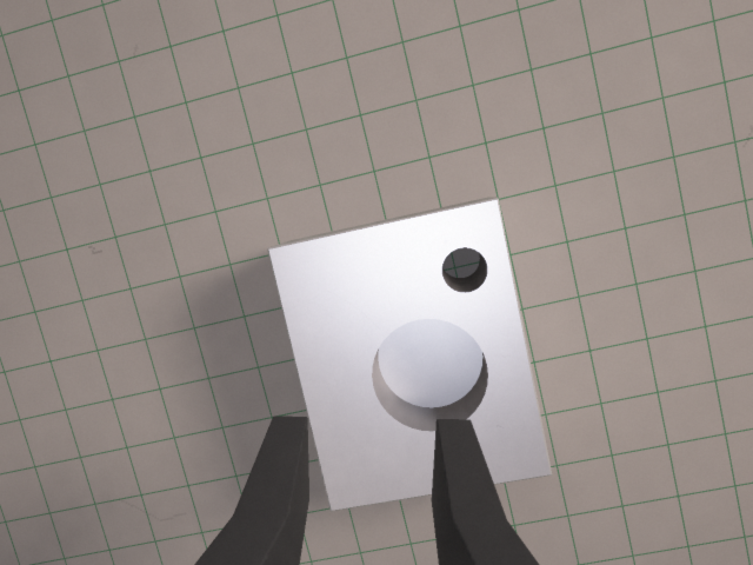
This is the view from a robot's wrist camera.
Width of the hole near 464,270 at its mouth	1.2 cm
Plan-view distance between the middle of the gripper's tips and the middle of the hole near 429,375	1.3 cm
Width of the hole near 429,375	3.2 cm
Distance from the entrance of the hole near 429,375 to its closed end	1.9 cm
